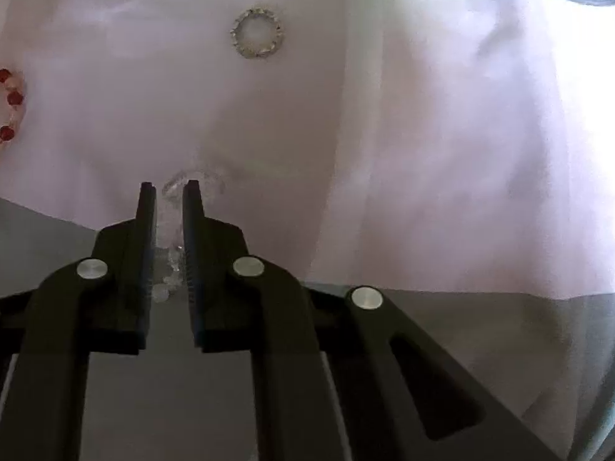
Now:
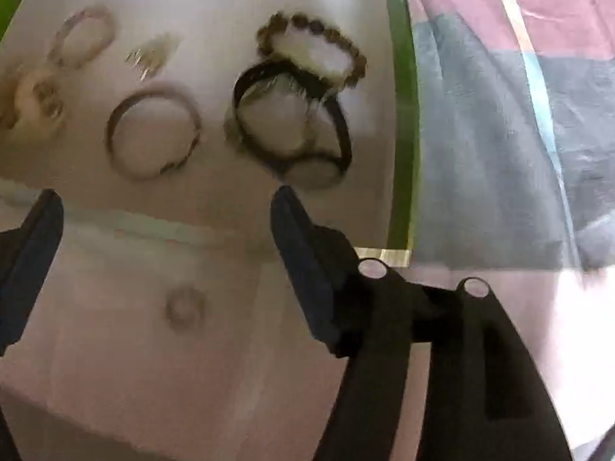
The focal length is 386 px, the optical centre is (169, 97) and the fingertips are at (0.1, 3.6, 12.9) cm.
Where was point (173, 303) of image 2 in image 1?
[243, 26]
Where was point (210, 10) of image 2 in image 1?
out of view
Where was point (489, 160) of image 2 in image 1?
out of view
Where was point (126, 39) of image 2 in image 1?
out of view
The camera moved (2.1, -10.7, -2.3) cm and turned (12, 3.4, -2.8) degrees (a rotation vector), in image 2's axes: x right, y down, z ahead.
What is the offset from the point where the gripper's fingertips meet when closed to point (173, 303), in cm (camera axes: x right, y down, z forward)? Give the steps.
Match in image 1: (243, 26)
Lens distortion: too large to triangulate
Depth ≈ 19.1 cm
Right of the camera ≈ 0.2 cm
Down from the camera ≈ 11.4 cm
From the fingertips = (right, down, depth) − fingertips = (0.2, 11.4, 19.1) − (0.1, 3.6, 12.9) = (0.1, 7.8, 6.2) cm
Between the fingers? no
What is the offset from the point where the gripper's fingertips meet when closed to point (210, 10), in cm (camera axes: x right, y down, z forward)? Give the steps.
Match in image 1: out of view, so can't triangulate
Depth ≈ 27.9 cm
Right of the camera = (x − centre x) × depth ÷ focal length = (210 − 169) × 27.9 ÷ 386 = 3.0 cm
Down from the camera = (y − centre y) × depth ÷ focal length = (10 − 97) × 27.9 ÷ 386 = -6.3 cm
From the fingertips = (right, down, depth) − fingertips = (3.0, -6.3, 27.9) − (0.1, 3.6, 12.9) = (2.9, -9.9, 15.0) cm
Between the fingers? no
